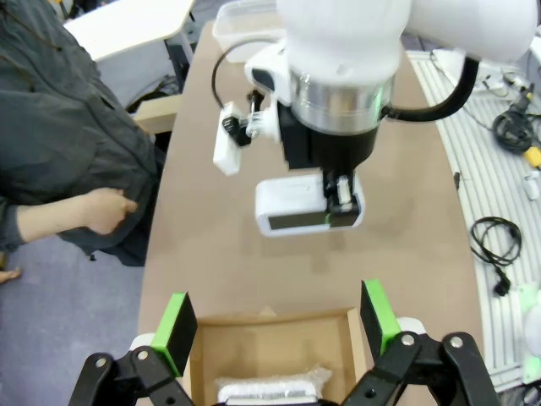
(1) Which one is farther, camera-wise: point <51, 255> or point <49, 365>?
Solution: point <51, 255>
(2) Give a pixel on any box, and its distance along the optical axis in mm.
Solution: <270, 351>, 448mm
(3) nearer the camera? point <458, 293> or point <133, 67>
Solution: point <458, 293>
